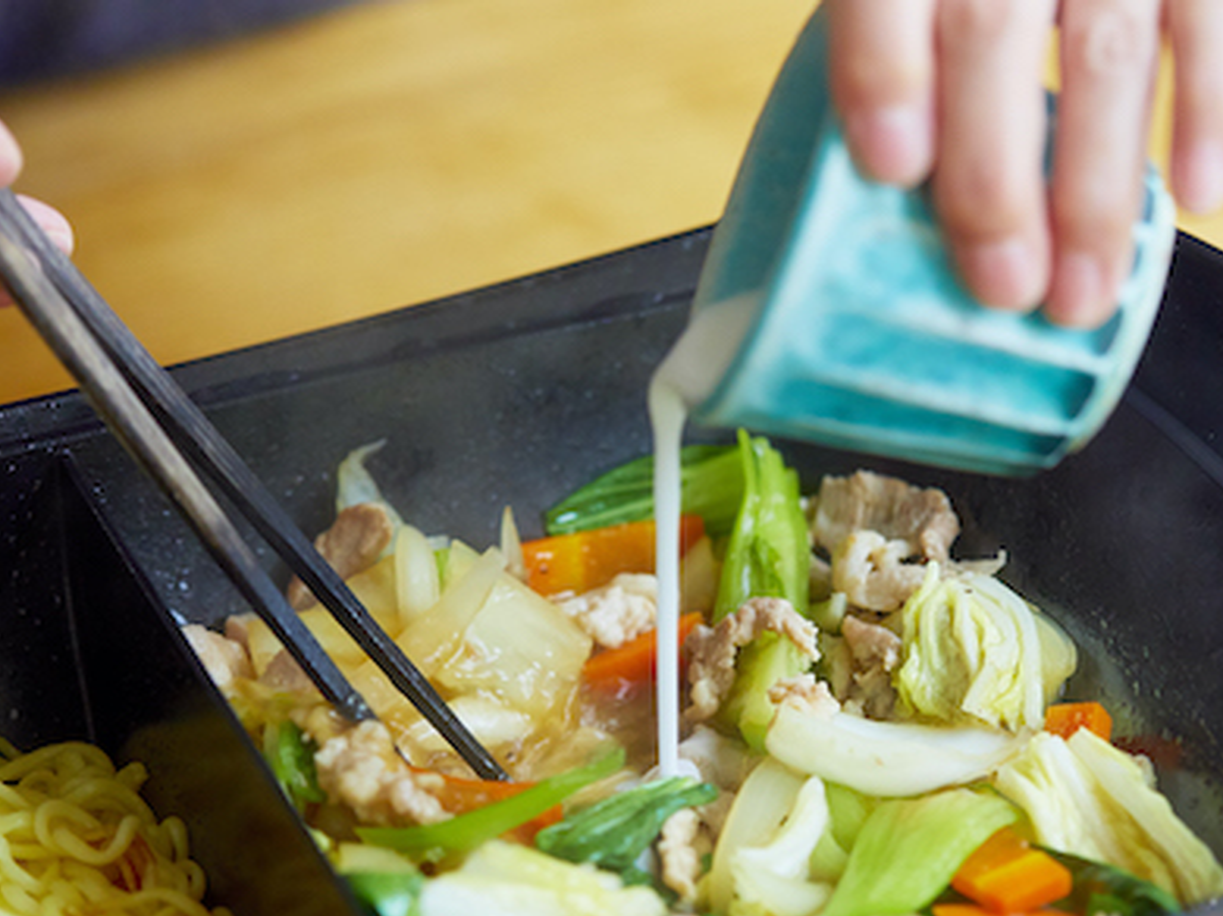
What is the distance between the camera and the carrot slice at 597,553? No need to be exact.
about 51 cm

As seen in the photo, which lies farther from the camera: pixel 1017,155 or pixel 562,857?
pixel 562,857

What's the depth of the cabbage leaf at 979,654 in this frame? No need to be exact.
about 45 cm

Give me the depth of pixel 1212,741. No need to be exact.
about 44 cm

